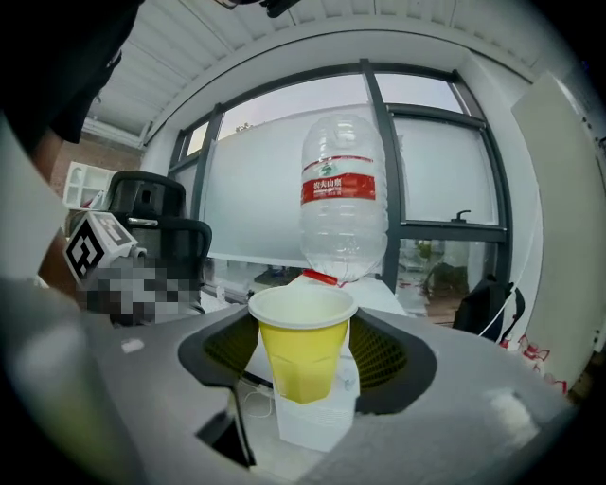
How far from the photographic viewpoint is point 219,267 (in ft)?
4.308

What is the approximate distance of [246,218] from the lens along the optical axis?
1098mm

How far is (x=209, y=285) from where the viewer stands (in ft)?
4.230

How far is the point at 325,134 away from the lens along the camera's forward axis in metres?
0.308

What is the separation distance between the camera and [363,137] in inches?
11.12

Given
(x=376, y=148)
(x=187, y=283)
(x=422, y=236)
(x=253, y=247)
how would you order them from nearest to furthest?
1. (x=376, y=148)
2. (x=187, y=283)
3. (x=422, y=236)
4. (x=253, y=247)

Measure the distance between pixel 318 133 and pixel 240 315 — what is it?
0.412m

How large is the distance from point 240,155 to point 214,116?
2.764 ft

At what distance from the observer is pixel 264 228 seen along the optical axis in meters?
1.043

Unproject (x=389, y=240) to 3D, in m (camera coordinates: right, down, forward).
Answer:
(0.457, 0.007, 0.695)

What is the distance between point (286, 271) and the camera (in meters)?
1.056

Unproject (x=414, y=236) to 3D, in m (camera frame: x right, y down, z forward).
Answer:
(0.596, -0.014, 0.661)

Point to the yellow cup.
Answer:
(301, 350)

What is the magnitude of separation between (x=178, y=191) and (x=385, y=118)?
3.814 feet

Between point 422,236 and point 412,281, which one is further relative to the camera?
point 412,281

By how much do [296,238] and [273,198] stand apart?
345mm

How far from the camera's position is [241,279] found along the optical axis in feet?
4.017

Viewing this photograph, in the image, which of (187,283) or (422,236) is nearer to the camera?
(187,283)
